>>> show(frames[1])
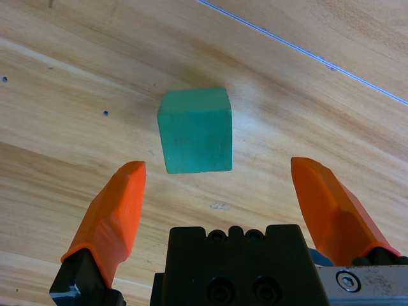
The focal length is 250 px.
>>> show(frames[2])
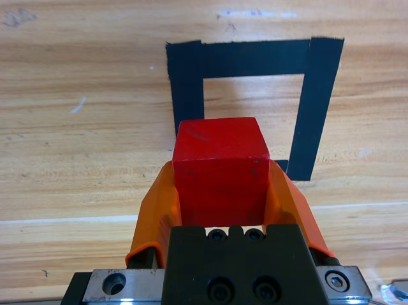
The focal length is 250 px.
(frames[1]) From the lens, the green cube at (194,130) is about 14 cm away.
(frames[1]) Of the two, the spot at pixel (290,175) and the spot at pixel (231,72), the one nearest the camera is the spot at pixel (231,72).
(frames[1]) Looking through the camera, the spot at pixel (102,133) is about 19 cm away.
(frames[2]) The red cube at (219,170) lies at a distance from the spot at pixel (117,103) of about 9 cm.
